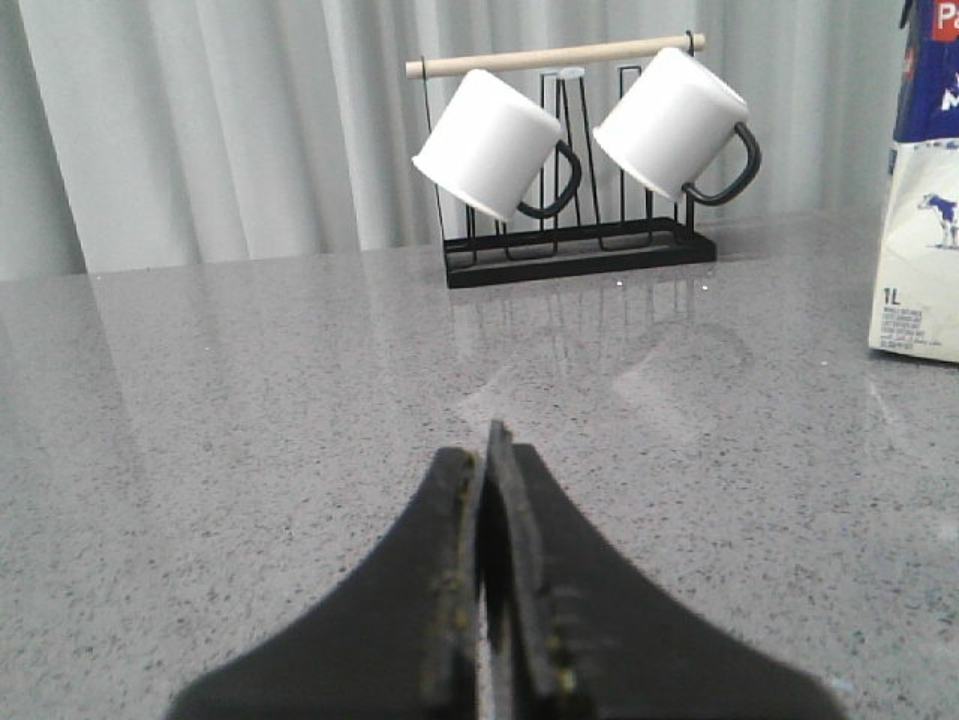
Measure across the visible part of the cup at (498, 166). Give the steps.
Physical size ~ 8.5 cm
Edge pixels: (473, 206), (538, 106)
Apparent size = sqrt((538 - 473)**2 + (206 - 106)**2) = 119 px
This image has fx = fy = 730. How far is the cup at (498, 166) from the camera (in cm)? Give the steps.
Depth = focal length * physical size / apparent size = 730 * 8.5 / 119 = 52.1 cm
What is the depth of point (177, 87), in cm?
75.0
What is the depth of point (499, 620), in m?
0.10
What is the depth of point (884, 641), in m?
0.21
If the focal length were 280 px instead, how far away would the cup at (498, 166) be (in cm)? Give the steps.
Depth = focal length * physical size / apparent size = 280 * 8.5 / 119 = 20.0 cm
